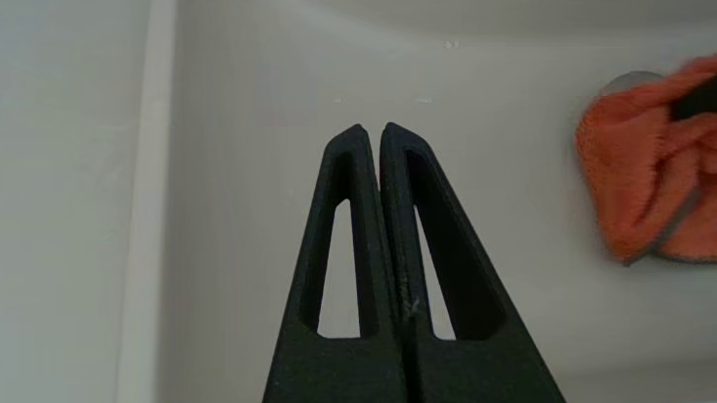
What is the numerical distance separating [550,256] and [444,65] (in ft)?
0.510

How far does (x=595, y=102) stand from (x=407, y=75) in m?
0.123

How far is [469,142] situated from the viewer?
42.0 cm

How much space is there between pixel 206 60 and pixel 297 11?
116mm

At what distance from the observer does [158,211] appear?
0.796 feet

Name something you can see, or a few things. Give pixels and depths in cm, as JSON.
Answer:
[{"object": "towel", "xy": [690, 176], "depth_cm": 35.5}, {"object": "basin floor", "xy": [435, 10], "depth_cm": 44.1}]

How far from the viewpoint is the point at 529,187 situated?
0.406 metres

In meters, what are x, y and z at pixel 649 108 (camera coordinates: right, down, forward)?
(0.165, -0.054, 0.370)

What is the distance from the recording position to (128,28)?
15.55 inches

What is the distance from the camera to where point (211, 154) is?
30.4cm

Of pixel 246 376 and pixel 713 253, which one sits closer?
pixel 246 376

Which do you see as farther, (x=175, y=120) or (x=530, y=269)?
(x=530, y=269)

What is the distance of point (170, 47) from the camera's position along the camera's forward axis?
288mm

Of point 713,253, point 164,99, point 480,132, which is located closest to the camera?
point 164,99

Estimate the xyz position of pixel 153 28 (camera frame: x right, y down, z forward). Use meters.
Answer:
(-0.100, -0.084, 0.296)

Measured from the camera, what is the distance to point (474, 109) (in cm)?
43.5

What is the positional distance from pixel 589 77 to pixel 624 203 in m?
0.123

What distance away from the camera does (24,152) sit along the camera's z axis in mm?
349
